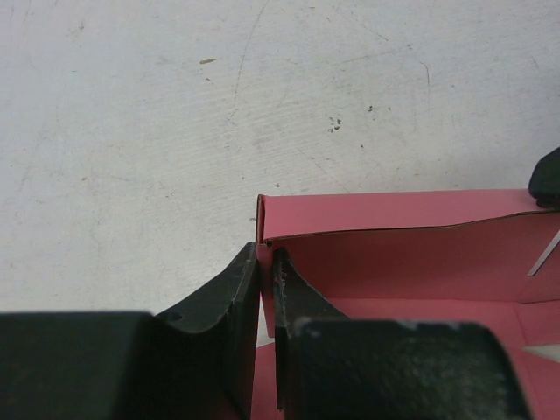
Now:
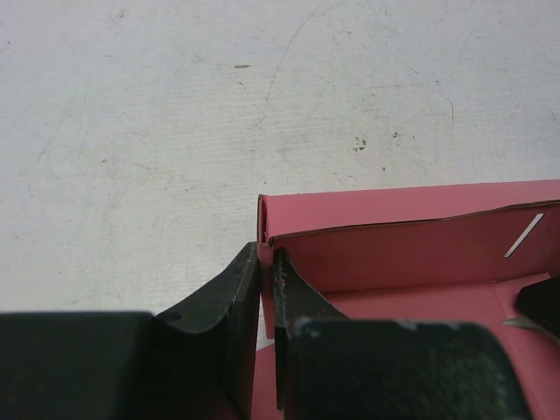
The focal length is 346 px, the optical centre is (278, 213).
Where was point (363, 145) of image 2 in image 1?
[338, 125]
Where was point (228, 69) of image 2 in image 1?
[194, 66]
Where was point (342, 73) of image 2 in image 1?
[309, 52]
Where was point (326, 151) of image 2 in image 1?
[301, 136]
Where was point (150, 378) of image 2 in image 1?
on the gripper
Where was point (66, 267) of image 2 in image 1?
[61, 288]
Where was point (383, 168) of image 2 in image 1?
[361, 145]
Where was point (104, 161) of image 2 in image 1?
[84, 179]
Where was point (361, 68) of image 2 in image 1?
[329, 44]
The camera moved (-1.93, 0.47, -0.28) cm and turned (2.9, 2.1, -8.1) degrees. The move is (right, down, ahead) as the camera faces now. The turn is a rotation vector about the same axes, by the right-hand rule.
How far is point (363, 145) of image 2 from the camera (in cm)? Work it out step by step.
Same point in image 1: (338, 125)
Lens distortion: small
Corrected for the turn = (338, 125) rotated by (-2.9, -2.1, 8.1) degrees = (335, 152)
Shift in x = 335 - 363 = -28 px
Pixels from centre = 335 - 278 = 57 px
Depth = (focal length * move right - pixels from centre * move ahead) / shift = (346 * (-1.93) - 57 * (-0.28)) / (-28) = (-667.78 - (-15.96)) / (-28) = -651.82 / (-28) = 23.3 cm
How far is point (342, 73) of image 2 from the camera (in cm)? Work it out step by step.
Same point in image 1: (309, 52)
Lens distortion: small
Corrected for the turn = (309, 52) rotated by (-2.9, -2.1, 8.1) degrees = (316, 78)
Shift in x = 316 - 342 = -26 px
Pixels from centre = 316 - 278 = 38 px
Depth = (focal length * move right - pixels from centre * move ahead) / shift = (346 * (-1.93) - 38 * (-0.28)) / (-26) = (-667.78 - (-10.64)) / (-26) = -657.14 / (-26) = 25.3 cm
